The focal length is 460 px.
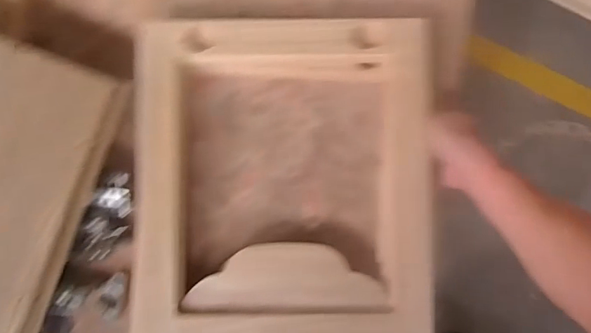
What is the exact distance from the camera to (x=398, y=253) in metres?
0.544

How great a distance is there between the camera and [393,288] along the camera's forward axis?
1.795ft

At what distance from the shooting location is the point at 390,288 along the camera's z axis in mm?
551

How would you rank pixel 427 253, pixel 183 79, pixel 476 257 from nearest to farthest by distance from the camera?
pixel 427 253
pixel 183 79
pixel 476 257

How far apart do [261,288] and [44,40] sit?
1.430ft

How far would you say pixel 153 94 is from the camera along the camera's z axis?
0.592m

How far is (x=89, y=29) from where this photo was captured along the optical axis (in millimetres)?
661

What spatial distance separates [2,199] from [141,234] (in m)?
0.163

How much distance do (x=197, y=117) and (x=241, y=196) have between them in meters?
0.115

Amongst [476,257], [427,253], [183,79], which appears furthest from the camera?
[476,257]

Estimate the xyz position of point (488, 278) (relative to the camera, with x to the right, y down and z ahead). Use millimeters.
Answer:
(438, 253, 989)

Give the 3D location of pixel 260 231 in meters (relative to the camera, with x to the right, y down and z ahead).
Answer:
(-0.044, 0.087, 0.611)

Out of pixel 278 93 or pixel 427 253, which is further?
pixel 278 93

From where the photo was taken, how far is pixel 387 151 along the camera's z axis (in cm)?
57.5

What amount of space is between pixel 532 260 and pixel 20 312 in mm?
584

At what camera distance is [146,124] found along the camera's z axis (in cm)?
59.3

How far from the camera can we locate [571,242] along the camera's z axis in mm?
399

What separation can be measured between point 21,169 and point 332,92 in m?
0.391

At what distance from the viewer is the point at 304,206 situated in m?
0.608

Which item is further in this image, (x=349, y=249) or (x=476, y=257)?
(x=476, y=257)

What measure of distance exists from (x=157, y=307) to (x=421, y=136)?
1.258 ft

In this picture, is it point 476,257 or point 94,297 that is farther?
point 476,257

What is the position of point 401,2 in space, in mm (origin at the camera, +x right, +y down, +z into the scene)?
(139, -211, 596)
